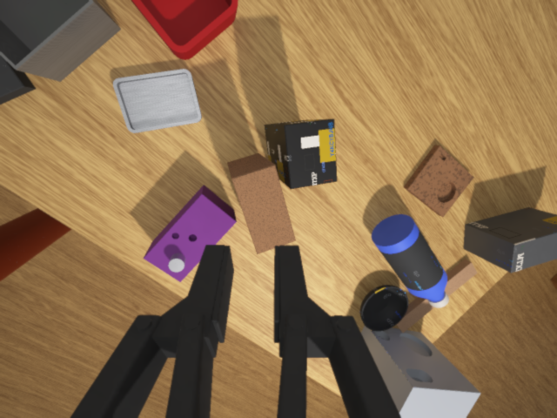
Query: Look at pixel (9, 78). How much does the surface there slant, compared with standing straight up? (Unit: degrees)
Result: 90
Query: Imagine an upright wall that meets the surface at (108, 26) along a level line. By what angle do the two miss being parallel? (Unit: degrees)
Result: 0
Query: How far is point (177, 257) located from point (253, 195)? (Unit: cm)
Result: 12
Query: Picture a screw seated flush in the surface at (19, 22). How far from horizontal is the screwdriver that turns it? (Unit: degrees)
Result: 90
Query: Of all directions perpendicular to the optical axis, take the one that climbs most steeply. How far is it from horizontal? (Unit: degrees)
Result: 21
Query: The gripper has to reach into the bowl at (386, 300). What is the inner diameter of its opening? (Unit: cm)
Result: 8
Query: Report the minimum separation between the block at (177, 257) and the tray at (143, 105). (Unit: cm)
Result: 7
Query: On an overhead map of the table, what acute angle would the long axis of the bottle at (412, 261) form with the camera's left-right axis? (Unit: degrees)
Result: 52
